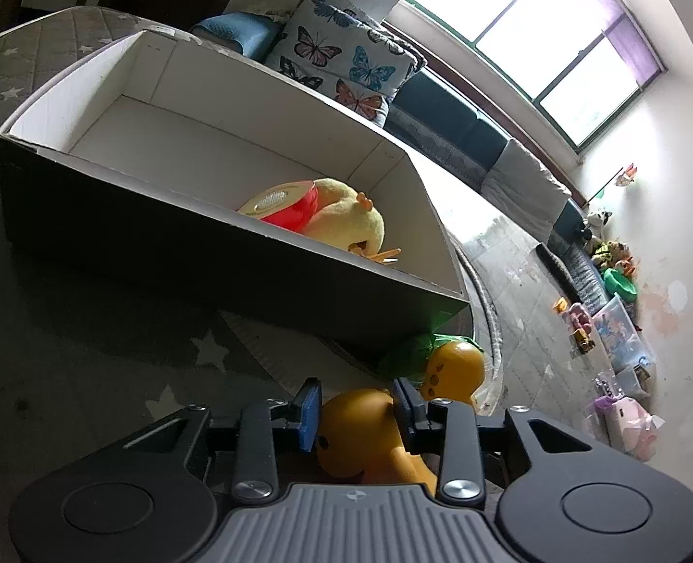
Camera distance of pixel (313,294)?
186 millimetres
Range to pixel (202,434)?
80 millimetres
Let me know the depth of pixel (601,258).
1954 millimetres
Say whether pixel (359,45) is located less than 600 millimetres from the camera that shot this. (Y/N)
N
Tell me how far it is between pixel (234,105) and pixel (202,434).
276 millimetres
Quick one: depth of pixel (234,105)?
271 millimetres
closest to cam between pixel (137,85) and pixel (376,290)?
pixel (376,290)
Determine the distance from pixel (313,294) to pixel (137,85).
242 millimetres
